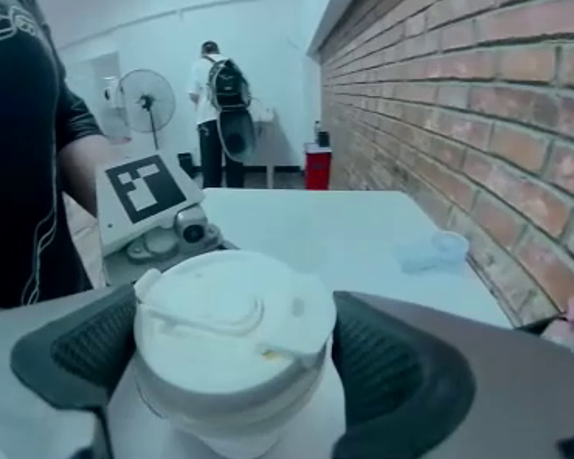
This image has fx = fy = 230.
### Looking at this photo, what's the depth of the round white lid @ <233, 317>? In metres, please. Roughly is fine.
Around 0.10 m.

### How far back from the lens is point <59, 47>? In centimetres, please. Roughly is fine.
I'd estimate 167 cm.

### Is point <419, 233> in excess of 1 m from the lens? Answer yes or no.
no

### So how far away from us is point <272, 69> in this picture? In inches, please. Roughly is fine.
Maybe 87 in.

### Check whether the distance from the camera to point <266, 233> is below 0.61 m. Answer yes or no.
yes

